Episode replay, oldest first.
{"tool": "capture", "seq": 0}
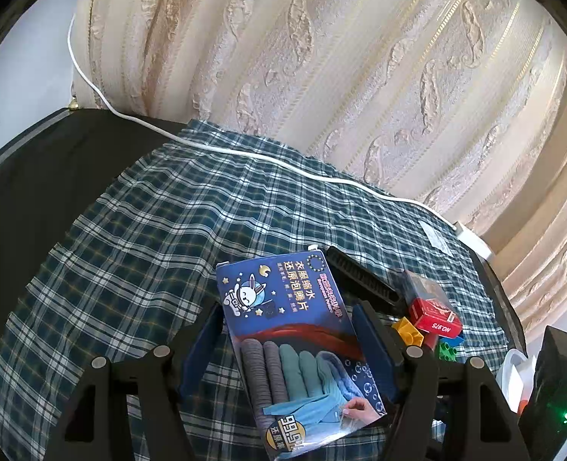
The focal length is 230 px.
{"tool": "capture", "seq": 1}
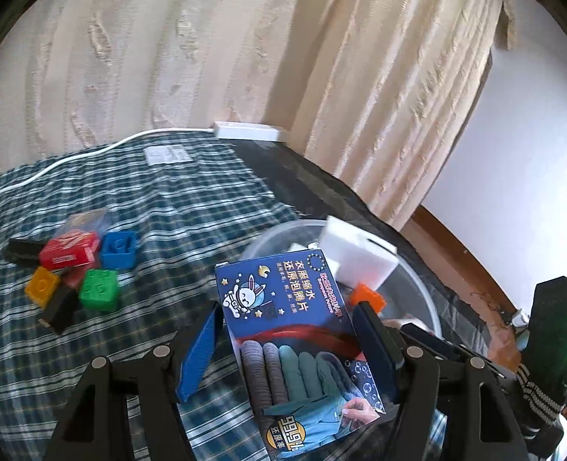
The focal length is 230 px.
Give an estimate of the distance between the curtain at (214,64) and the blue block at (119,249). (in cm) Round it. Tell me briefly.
Roughly 39cm in a straight line.
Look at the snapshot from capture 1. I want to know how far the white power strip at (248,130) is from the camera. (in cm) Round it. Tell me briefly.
Roughly 50cm.
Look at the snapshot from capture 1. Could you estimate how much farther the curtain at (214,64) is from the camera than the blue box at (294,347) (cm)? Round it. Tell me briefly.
Close to 27cm.
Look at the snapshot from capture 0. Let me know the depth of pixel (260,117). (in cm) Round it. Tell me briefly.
Approximately 38cm.
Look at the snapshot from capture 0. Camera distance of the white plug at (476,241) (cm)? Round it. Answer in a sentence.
It's roughly 46cm from the lens.
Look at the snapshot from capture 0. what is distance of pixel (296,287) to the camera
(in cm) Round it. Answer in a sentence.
The camera is 11cm from pixel (296,287).
